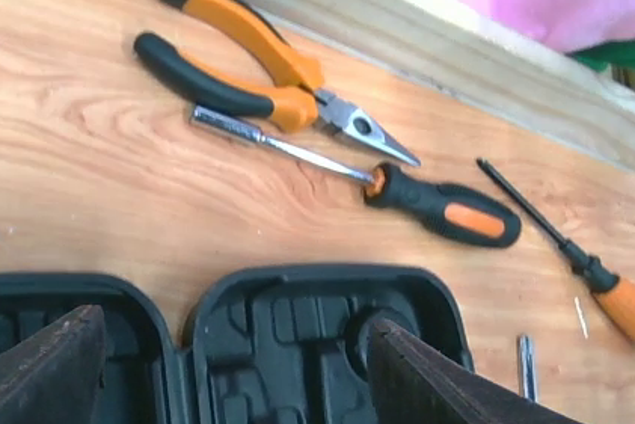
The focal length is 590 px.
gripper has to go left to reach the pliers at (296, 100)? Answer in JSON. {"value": false}
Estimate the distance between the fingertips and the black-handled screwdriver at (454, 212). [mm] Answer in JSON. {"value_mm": 202}
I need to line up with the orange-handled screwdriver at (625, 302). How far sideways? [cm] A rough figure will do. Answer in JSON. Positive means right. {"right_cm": 25}
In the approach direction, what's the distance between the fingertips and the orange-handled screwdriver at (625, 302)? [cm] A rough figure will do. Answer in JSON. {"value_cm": 14}
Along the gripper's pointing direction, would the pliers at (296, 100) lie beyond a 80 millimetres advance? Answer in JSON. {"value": true}
